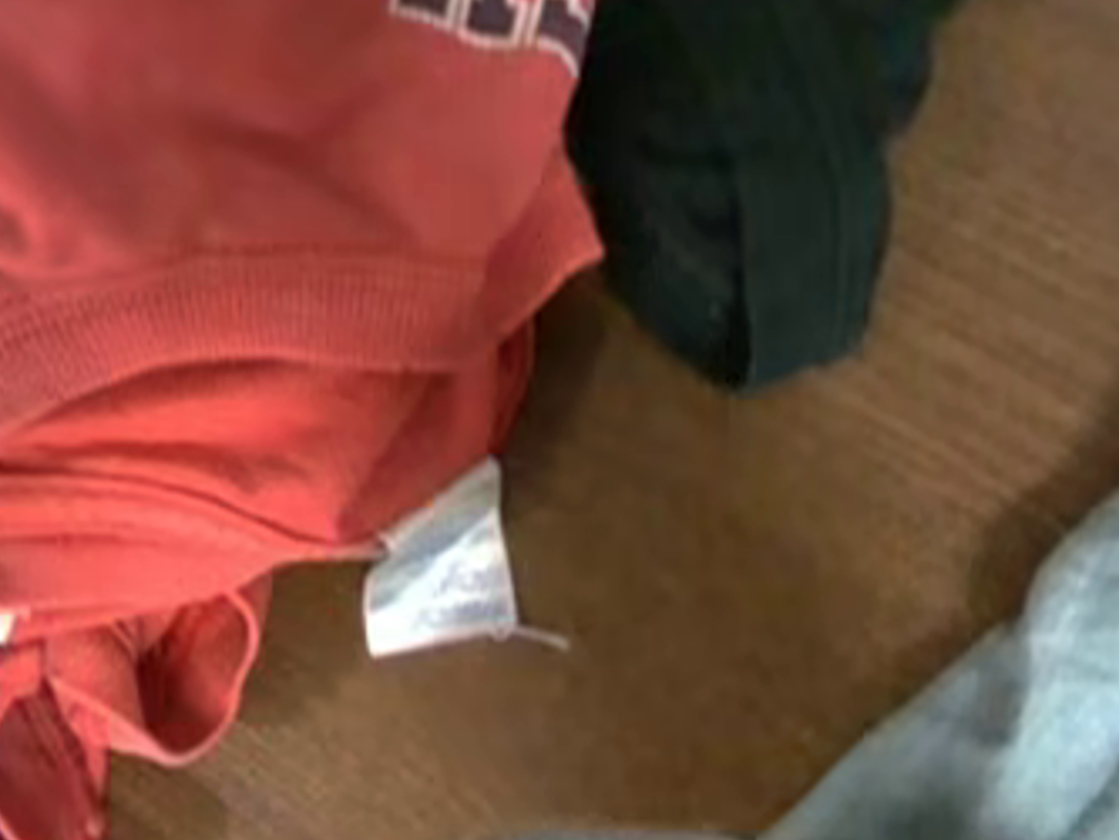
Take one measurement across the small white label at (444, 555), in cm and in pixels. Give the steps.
Physical span ≈ 2.8 cm
Opposite edges: (374, 565), (504, 548)
Span in the image = √((504 - 374)² + (565 - 548)²) = 131 px
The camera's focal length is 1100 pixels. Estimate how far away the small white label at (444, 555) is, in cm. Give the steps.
Distance = focal length × physical span / span in the image = 1100 × 2.8 / 131 = 23.5 cm
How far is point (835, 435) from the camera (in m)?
0.22
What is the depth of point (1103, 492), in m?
0.21
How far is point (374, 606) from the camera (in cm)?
22.9
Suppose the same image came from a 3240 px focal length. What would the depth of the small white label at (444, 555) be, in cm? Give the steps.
Distance = focal length × physical span / span in the image = 3240 × 2.8 / 131 = 69.3 cm
